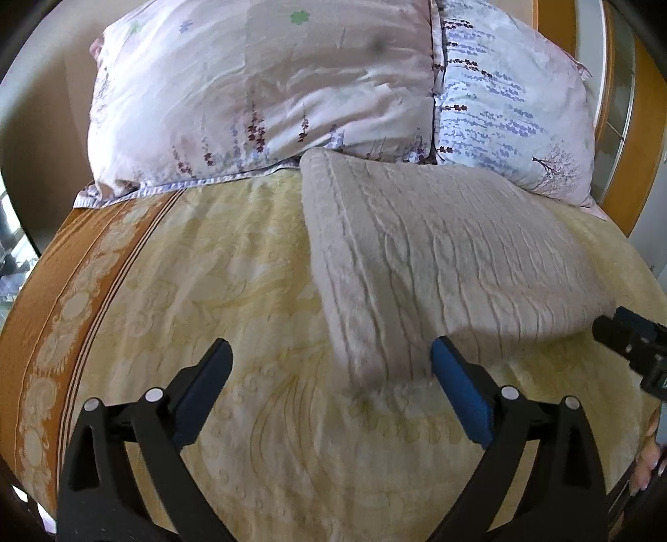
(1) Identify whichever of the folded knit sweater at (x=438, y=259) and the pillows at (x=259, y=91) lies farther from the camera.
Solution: The pillows.
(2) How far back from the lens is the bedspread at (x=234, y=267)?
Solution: Around 7.5 inches.
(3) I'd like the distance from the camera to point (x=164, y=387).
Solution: Around 4.6 inches.
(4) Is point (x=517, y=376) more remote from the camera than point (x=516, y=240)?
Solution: No.
